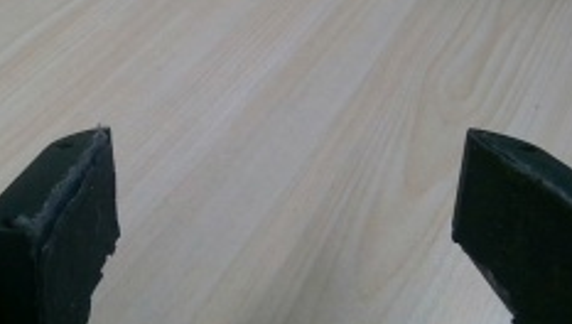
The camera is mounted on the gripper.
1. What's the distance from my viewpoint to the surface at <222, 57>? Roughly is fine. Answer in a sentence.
The surface at <222, 57> has a depth from the camera of 213 mm.
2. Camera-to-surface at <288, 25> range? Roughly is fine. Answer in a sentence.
The range from the camera to the surface at <288, 25> is 229 mm.
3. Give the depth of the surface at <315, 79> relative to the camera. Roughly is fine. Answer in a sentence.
The surface at <315, 79> appears at a camera distance of 213 mm.
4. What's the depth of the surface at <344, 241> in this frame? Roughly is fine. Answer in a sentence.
The range from the camera to the surface at <344, 241> is 175 mm.
